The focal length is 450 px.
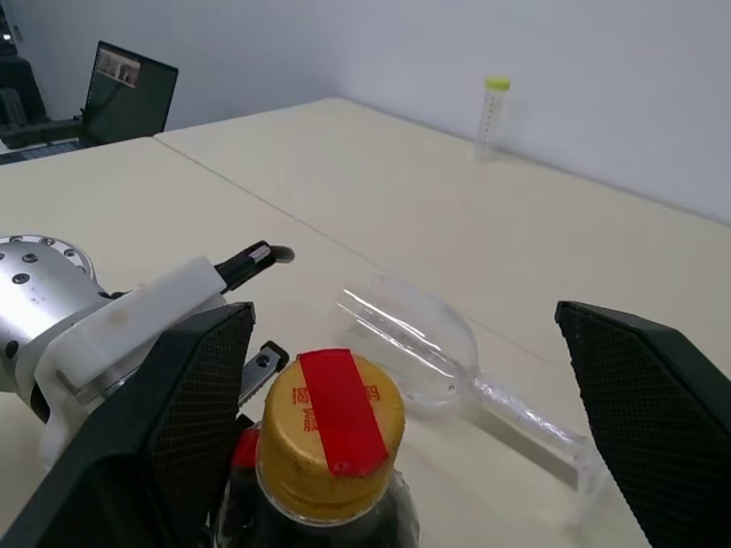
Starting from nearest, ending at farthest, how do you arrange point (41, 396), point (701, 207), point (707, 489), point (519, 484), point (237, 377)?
1. point (707, 489)
2. point (237, 377)
3. point (41, 396)
4. point (519, 484)
5. point (701, 207)

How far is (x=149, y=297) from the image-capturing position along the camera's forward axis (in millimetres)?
140

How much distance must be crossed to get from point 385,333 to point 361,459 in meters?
0.254

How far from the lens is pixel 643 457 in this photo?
0.072 metres

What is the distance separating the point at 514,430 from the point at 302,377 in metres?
0.229

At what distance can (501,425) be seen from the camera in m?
0.284

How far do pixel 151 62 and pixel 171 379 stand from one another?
3.410ft

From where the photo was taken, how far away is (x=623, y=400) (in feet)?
0.256

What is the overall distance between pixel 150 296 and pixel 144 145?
57.2 cm

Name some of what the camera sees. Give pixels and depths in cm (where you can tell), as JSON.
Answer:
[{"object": "bottle", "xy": [332, 458], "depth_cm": 8.1}, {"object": "wine glass", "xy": [417, 344]}]

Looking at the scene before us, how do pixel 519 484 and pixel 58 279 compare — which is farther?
pixel 519 484

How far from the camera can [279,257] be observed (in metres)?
0.214

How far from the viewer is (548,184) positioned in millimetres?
598

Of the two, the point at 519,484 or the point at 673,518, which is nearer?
the point at 673,518

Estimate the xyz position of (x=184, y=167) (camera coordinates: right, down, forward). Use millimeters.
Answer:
(-223, -137, 573)

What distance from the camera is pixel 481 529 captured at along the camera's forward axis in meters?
0.232

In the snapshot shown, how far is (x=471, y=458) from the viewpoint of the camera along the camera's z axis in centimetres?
26.5

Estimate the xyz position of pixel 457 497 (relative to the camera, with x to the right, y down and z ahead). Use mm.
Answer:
(55, 123, 245)
